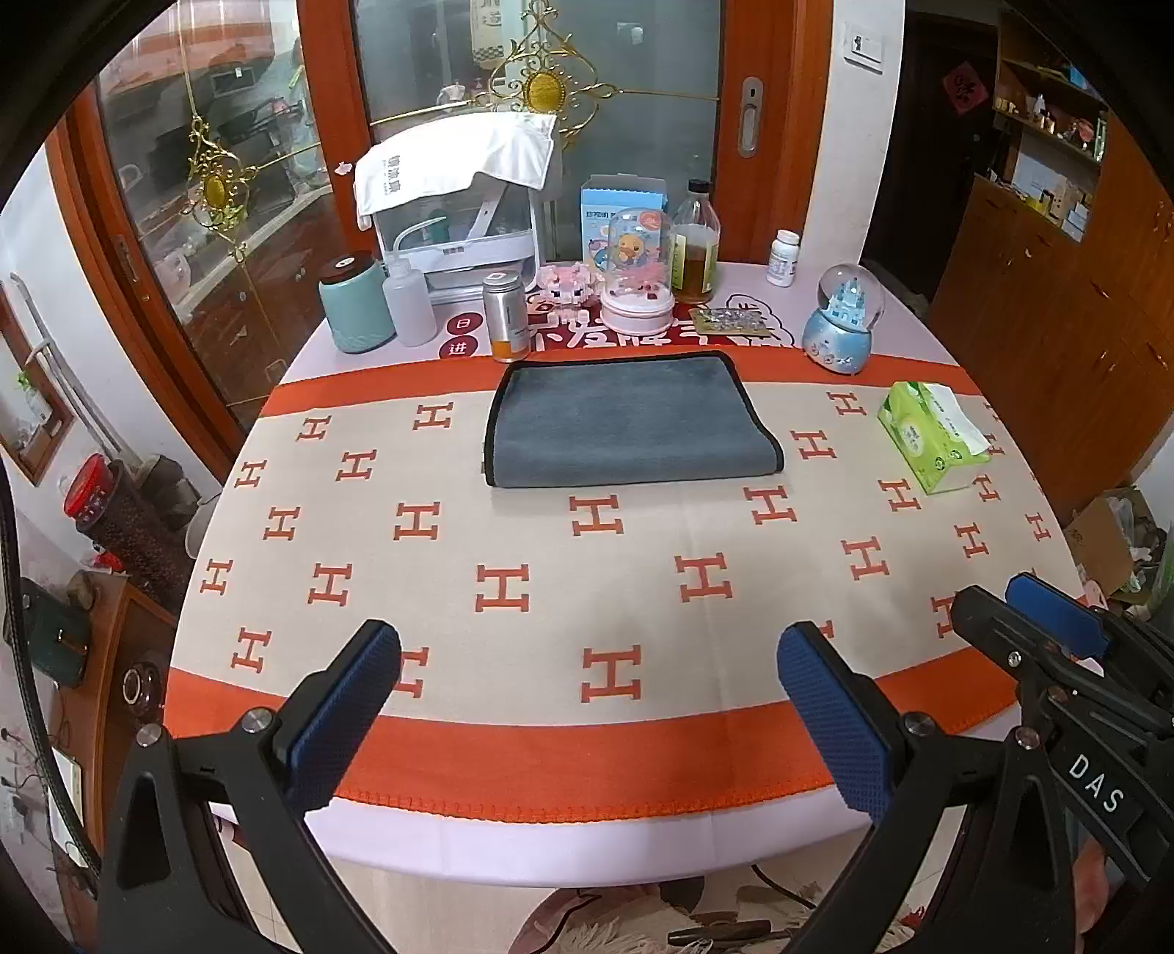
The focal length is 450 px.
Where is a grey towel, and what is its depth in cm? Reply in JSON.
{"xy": [632, 420], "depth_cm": 47.9}
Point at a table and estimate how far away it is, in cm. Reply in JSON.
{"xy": [660, 828], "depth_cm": 26.1}
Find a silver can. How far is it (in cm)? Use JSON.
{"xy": [508, 316], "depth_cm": 51.4}
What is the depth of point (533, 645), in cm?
35.1
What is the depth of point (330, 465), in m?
0.471
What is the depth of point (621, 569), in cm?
39.0
